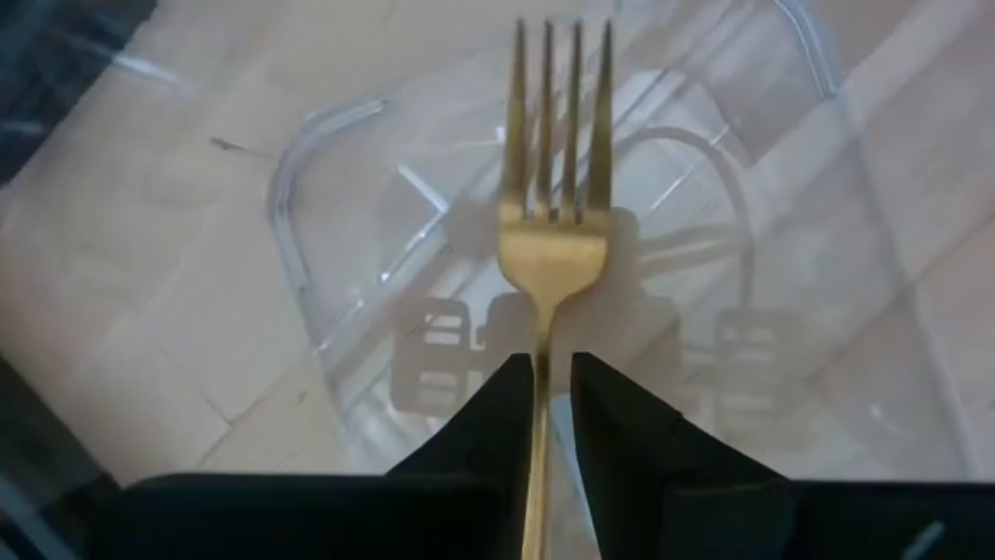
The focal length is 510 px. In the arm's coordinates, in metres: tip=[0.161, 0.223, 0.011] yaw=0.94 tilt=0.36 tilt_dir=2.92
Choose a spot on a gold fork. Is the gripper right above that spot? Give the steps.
Gold fork: at (554, 255)
Spot straight below the gripper: (553, 358)
Offset right in the picture ≈ 0.000 m
Offset up in the picture ≈ 0.025 m
Picture right, in the arm's axes = (cos(yaw), sin(yaw)) = (cos(0.94), sin(0.94)) = (0.590, 0.808)
Picture up, in the arm's axes = (-sin(yaw), cos(yaw)) = (-0.808, 0.590)
Move = offset right * picture right + offset up * picture up = 0.000 * (0.590, 0.808) + 0.025 * (-0.808, 0.590) = (-0.020, 0.015) m
Goal = tip + move = (0.161, 0.223) + (-0.020, 0.015) = (0.141, 0.238) m
Distance to move = sqrt((-0.020)^2 + 0.015^2) = 0.025 m
Lined up (within 0.02 m)? 0.025 >= 0.02, so no
